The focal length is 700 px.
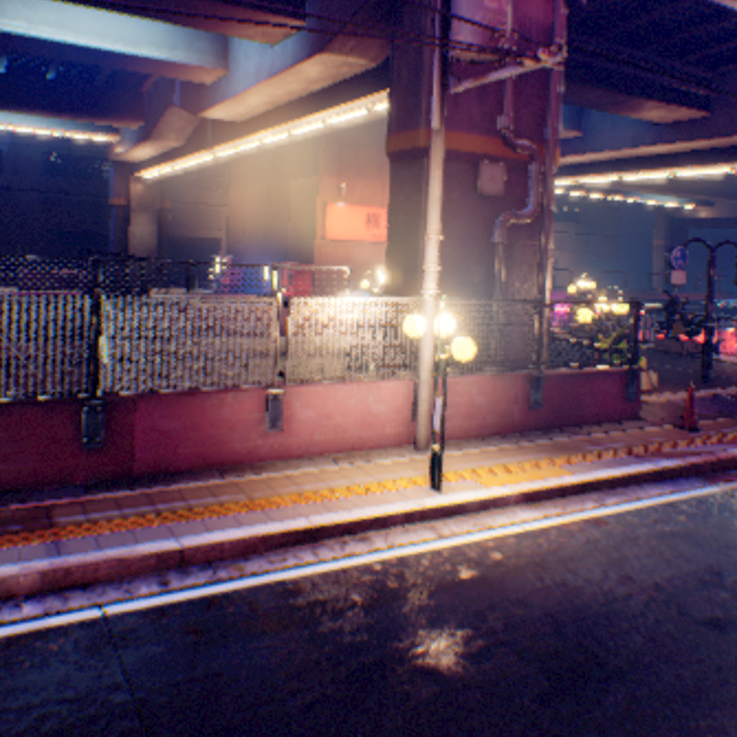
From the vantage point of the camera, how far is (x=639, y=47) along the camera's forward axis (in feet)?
62.6

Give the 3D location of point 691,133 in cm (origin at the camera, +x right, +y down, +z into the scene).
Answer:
(1056, -774, 2189)

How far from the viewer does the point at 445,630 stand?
6.26 meters

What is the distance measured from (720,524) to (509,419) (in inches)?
142

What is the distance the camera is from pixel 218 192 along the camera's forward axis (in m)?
51.7

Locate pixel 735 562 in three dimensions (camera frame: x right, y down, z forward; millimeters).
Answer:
(3948, 2007, 7874)

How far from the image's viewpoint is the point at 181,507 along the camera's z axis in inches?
319

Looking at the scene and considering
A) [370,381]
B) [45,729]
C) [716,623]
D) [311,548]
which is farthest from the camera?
[370,381]

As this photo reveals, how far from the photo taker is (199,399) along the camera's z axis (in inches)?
358

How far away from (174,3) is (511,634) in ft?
43.7

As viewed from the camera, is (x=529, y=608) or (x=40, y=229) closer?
(x=529, y=608)

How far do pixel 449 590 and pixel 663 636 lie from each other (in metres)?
1.86

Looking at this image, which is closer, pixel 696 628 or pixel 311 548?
pixel 696 628

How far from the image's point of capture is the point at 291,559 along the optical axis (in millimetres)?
7403

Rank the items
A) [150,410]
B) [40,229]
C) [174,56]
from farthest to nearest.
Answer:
[40,229]
[174,56]
[150,410]

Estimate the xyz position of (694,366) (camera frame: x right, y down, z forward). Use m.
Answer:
(9.03, -0.18, 19.54)

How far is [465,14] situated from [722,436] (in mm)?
8475

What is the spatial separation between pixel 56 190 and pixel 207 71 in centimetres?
3195

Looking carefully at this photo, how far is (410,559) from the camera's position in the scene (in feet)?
24.8

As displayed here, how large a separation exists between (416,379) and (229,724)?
6.21 meters

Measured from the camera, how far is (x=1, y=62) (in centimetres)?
2485

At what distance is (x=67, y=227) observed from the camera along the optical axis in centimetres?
4752

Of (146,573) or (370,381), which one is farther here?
(370,381)
